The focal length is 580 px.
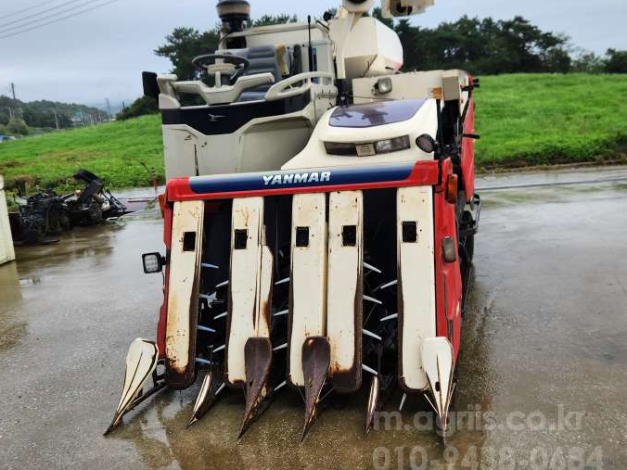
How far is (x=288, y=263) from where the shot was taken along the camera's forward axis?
3.79 meters

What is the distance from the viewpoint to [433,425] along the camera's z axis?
310 centimetres

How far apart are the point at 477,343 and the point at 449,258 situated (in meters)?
1.15

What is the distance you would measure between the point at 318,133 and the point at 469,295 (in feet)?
7.22

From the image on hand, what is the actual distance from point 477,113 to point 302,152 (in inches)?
731

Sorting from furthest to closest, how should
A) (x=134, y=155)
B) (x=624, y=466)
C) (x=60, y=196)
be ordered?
1. (x=134, y=155)
2. (x=60, y=196)
3. (x=624, y=466)

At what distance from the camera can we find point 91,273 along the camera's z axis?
7229mm

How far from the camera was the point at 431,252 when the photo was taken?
3.16m

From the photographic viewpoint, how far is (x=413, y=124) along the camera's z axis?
12.3 feet

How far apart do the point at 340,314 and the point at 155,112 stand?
136ft

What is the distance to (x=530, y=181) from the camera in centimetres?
1193

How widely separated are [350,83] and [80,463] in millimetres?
4213

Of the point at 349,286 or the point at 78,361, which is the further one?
the point at 78,361

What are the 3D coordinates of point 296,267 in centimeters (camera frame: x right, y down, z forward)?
(-10, 19, 339)

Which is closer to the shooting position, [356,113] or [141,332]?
[356,113]

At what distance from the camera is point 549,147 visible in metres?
14.4

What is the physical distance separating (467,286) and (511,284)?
47 centimetres

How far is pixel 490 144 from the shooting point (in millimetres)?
16123

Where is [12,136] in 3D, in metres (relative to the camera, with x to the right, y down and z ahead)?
(-26.75, -8.85, 53.01)

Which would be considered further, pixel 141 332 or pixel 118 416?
pixel 141 332

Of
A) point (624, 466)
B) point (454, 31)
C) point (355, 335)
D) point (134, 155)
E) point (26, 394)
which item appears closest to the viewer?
point (624, 466)

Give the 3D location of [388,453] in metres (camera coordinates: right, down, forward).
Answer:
(0.37, 1.07, 2.89)

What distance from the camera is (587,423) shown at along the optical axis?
2.96 meters
